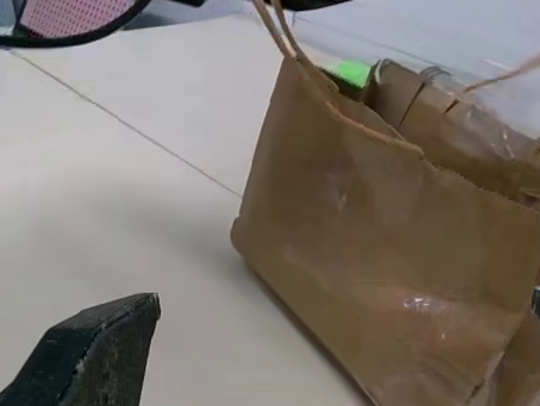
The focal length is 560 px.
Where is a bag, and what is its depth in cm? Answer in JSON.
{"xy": [406, 251], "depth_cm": 26.3}
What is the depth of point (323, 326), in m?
0.31
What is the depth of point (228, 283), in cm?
36.8
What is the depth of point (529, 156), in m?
0.24
